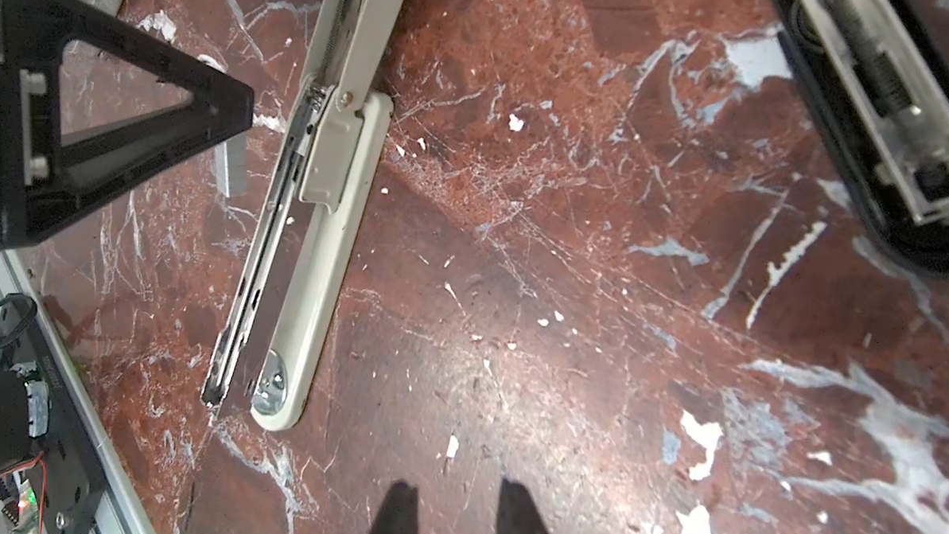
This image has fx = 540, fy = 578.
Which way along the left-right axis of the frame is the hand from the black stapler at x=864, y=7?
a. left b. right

a

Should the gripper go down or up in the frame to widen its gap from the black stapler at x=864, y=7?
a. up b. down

b

